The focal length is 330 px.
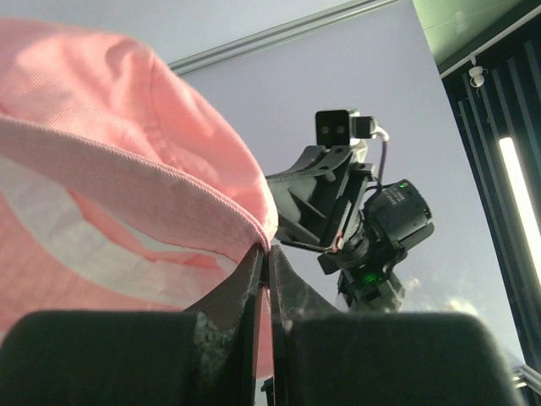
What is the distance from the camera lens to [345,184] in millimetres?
306

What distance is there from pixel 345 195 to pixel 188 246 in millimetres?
182

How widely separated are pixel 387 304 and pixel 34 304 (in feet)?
1.108

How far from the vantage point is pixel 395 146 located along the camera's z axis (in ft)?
2.811

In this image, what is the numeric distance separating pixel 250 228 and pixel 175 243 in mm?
49

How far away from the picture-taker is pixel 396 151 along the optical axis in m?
0.857

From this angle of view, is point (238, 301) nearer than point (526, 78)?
Yes

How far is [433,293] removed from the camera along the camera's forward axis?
0.861m

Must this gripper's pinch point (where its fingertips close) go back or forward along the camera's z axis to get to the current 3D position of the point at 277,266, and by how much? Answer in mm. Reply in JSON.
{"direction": "back", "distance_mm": 36}

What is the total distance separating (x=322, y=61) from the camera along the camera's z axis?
0.854 metres

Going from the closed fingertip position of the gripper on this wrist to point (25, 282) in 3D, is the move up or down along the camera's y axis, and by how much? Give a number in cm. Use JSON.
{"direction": "down", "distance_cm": 2.2}

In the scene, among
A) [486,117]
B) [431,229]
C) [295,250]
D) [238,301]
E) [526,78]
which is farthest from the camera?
[486,117]

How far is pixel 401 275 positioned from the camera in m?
0.859

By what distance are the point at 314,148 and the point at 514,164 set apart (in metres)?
2.597

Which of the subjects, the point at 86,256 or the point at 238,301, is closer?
the point at 238,301

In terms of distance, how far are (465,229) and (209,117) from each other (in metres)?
0.861

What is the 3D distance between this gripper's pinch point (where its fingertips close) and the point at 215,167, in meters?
0.073

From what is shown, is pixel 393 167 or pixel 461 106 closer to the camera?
pixel 393 167

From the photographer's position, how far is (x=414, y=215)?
0.355 meters

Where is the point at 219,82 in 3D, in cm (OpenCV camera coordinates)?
(-14.1, -32.7, 85.8)

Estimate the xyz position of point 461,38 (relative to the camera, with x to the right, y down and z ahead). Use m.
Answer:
(1.291, -1.154, 2.221)

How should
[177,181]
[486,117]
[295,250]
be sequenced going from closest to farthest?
1. [177,181]
2. [295,250]
3. [486,117]

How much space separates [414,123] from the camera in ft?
2.805

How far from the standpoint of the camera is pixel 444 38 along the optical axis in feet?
7.137

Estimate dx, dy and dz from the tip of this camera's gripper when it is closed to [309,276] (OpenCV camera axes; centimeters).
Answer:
(9.8, 15.8, 69.9)

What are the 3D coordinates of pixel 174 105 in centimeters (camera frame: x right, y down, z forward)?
(-5.9, -6.1, 19.6)

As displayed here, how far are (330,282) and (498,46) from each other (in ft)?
7.236
